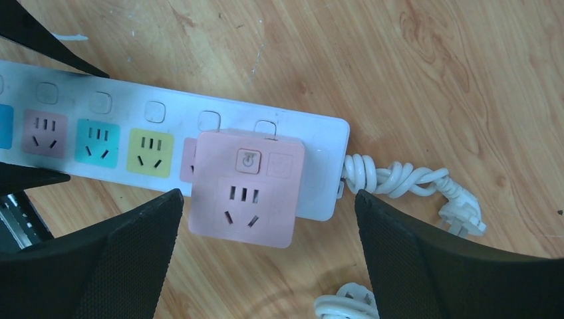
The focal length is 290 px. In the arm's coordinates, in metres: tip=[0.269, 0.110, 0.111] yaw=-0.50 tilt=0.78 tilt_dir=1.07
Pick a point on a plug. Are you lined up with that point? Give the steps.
Plug: pixel (247, 165)
Spot straight below the gripper: (268, 194)
Gap right in the picture ≈ -0.010 m
Gap up in the picture ≈ 0.015 m
Picture right, in the arm's axes = (cos(yaw), sin(yaw)) = (cos(-0.50), sin(-0.50)) = (0.878, -0.479)
Picture up, in the arm's axes = (-sin(yaw), cos(yaw)) = (0.479, 0.878)
Move = gap right × picture right + gap up × picture up = -0.010 × (0.878, -0.479) + 0.015 × (0.479, 0.878) = (-0.002, 0.018) m
Goal = tip + move = (0.269, 0.110) + (-0.002, 0.018) = (0.267, 0.128) m
Length of the move = √((-0.002)² + 0.018²) = 0.018 m
Lined up (within 0.02 m)? 0.018 < 0.02, so yes
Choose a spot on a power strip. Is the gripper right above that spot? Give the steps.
Power strip: pixel (69, 109)
Spot straight below the gripper: (268, 194)
Gap right in the picture ≈ -0.147 m
Gap up in the picture ≈ 0.050 m
Picture right, in the arm's axes = (cos(yaw), sin(yaw)) = (cos(-0.50), sin(-0.50)) = (0.878, -0.479)
Picture up, in the arm's axes = (-sin(yaw), cos(yaw)) = (0.479, 0.878)
Move = gap right × picture right + gap up × picture up = -0.147 × (0.878, -0.479) + 0.050 × (0.479, 0.878) = (-0.105, 0.114) m
Goal = tip + move = (0.269, 0.110) + (-0.105, 0.114) = (0.164, 0.224) m
Length of the move = √((-0.105)² + 0.114²) = 0.155 m
Lined up (within 0.02 m)? 0.155 ≥ 0.02, so no
